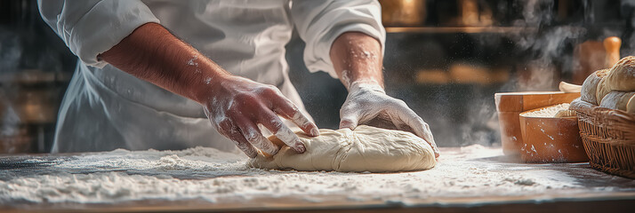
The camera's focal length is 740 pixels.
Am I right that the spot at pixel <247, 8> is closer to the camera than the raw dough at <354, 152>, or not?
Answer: no
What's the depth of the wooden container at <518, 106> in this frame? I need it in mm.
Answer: I'd estimate 1165 mm.
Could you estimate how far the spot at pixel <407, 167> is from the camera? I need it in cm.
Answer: The depth is 104.6 cm.
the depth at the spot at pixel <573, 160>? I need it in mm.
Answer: Maybe 1098 mm.
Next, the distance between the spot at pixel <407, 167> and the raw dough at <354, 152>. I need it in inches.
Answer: Best guess: 3.1 in.
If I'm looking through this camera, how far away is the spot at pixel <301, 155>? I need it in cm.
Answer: Somewhere near 104.5 cm.
